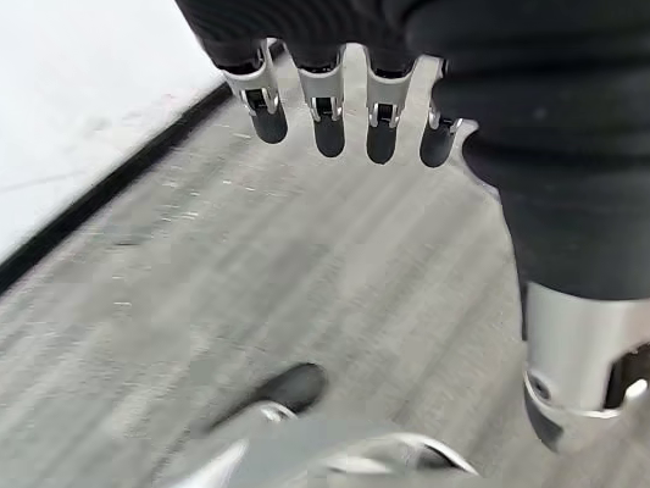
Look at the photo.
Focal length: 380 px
- I'm trying to figure out how much farther back the spot at pixel (353, 194) is than the spot at pixel (115, 360). Any idea?
a) 5.1 cm
b) 9.6 cm
c) 18.3 cm
- b
- whether the spot at pixel (285, 481) is farther from the viewer than the spot at pixel (429, 409)
a) Yes
b) No
- b
- What distance separates the spot at pixel (105, 44) from the camera?
a) 46.3 cm
b) 100.7 cm
- a
- Figure out whether the spot at pixel (62, 376) or the spot at pixel (0, 132) is nearer the camera.
a) the spot at pixel (62, 376)
b) the spot at pixel (0, 132)
- b
- Please estimate how far the spot at pixel (105, 44) lies from the spot at pixel (429, 409).
a) 133.1 cm
b) 30.8 cm
c) 64.1 cm
d) 14.8 cm
- c
- How far off is the spot at pixel (285, 481) from the spot at pixel (353, 194)?
a) 50.8 cm
b) 31.1 cm
- a
- how far is the spot at pixel (62, 376) from the spot at pixel (115, 360) in real life
a) 1.7 cm
b) 3.3 cm
c) 6.7 cm
d) 0.8 cm
- c
